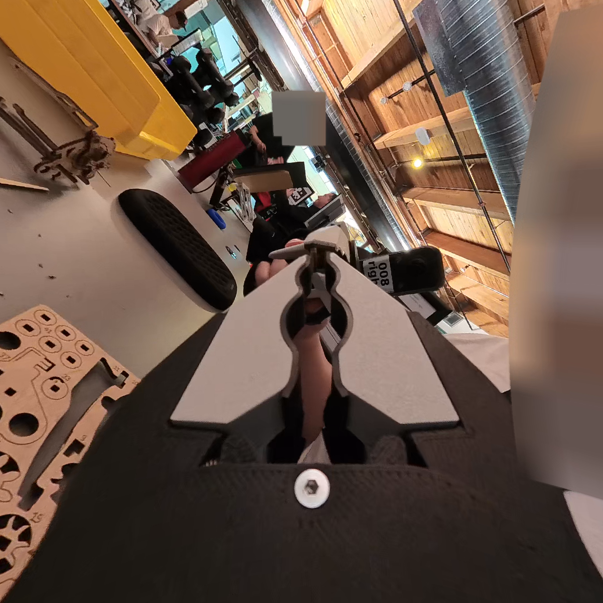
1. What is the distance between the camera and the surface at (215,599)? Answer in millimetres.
43
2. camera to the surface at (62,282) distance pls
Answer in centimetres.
20.0
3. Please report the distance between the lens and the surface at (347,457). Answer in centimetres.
32.2
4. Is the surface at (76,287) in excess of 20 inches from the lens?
No
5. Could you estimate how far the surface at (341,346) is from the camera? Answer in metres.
0.084
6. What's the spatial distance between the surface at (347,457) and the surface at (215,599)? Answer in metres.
0.311
